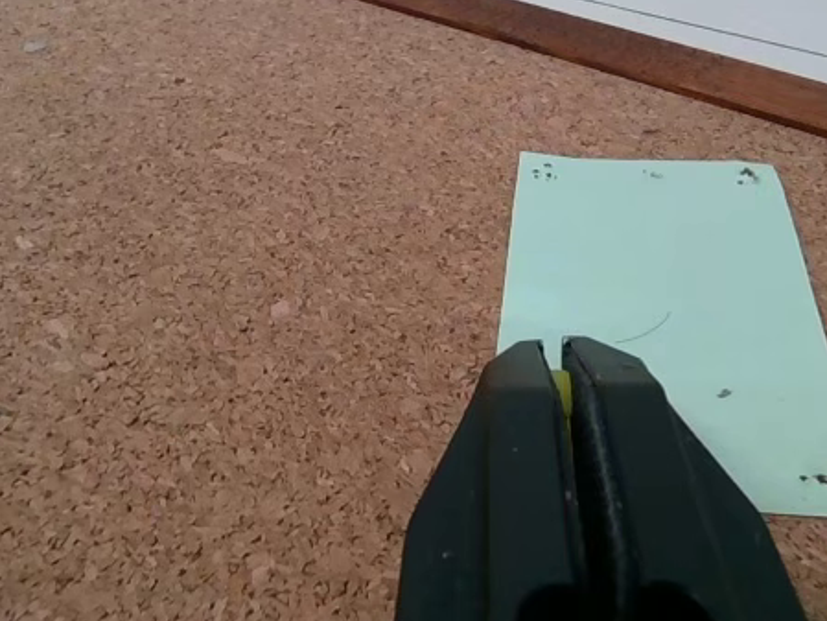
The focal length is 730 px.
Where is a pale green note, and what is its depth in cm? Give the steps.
Position in the image: (667, 260)
Endpoints: (500, 327), (826, 341)
Apparent size = sqrt((826 - 500)^2 + (341 - 327)^2) = 326 px
True size ≈ 5.3 cm
Distance = focal length * true size / apparent size = 730 * 5.3 / 326 = 11.9 cm
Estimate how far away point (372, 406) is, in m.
0.110
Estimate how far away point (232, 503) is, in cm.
9.9
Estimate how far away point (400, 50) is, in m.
0.184
